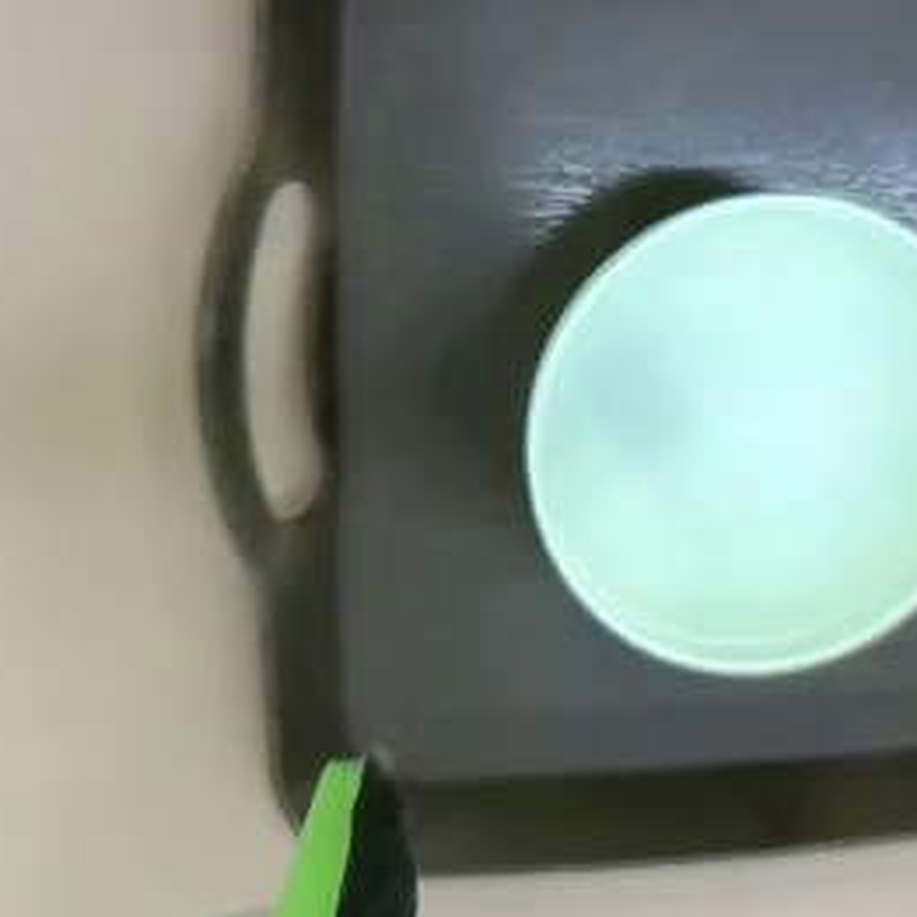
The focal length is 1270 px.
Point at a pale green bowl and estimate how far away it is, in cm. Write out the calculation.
Pixel: (768, 428)
Edges: (766, 194), (766, 677)
Span in pixels = 677 - 194 = 483 px
Physical span ≈ 12.3 cm
Distance from the camera = focal length * physical span / span in pixels = 1270 * 12.3 / 483 = 32.3 cm
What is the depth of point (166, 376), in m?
0.308
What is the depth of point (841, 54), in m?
0.339
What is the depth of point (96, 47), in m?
0.288
